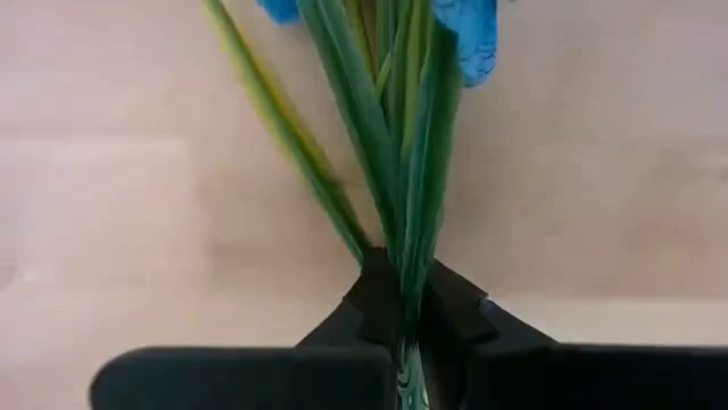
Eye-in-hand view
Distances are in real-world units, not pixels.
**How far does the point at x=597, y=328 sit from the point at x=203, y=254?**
131 millimetres

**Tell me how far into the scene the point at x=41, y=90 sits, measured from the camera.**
100 millimetres

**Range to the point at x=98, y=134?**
104 millimetres

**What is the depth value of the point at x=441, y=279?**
83 millimetres

